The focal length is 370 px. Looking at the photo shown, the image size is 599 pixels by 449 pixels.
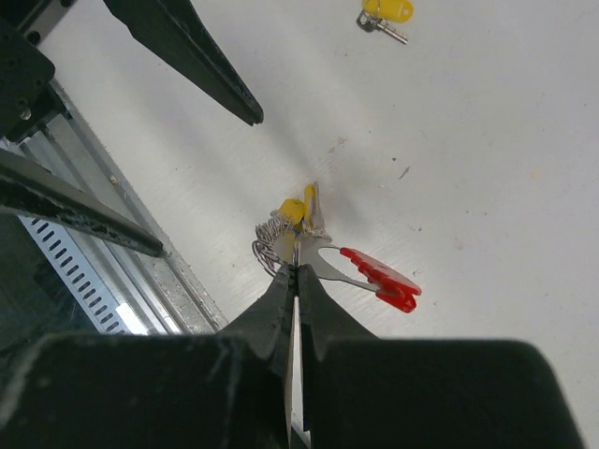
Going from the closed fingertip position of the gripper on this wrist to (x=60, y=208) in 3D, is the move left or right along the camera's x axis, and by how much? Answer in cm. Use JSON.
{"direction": "left", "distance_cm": 7.3}

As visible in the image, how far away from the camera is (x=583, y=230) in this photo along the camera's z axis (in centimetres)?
33.8

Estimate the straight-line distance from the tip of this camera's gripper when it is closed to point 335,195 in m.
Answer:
0.217

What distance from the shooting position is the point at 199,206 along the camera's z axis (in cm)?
37.1

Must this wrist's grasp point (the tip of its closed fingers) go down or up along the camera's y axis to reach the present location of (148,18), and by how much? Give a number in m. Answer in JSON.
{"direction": "up", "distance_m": 0.088}

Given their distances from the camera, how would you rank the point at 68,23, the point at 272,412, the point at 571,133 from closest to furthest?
1. the point at 272,412
2. the point at 571,133
3. the point at 68,23

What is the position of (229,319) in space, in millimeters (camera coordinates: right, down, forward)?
(-73, 95, 374)

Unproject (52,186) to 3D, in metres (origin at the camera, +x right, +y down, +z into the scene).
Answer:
(-0.078, -0.013, 0.113)

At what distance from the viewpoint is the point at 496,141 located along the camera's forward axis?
0.341 metres

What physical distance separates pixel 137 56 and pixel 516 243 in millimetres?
419

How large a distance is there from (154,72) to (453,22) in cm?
29.5

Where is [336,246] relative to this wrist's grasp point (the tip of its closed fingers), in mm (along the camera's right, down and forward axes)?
(37, 1, 211)

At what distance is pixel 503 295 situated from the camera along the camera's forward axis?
0.349 metres

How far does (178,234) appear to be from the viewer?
375mm

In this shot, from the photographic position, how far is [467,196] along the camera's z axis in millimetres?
346

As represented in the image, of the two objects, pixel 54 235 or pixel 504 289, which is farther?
pixel 54 235

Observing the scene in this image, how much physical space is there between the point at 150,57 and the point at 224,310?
10.57 inches

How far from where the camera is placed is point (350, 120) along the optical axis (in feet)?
1.156

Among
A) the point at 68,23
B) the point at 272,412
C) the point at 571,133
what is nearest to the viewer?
the point at 272,412

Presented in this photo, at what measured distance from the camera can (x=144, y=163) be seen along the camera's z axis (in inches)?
14.72

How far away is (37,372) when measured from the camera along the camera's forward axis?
0.105 feet

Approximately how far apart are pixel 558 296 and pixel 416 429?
15.63 inches

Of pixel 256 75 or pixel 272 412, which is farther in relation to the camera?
pixel 256 75

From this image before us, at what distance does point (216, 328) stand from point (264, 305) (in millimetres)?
306

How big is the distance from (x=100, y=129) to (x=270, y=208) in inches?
7.73

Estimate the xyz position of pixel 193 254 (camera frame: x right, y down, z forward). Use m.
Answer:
(-0.111, 0.029, 0.375)
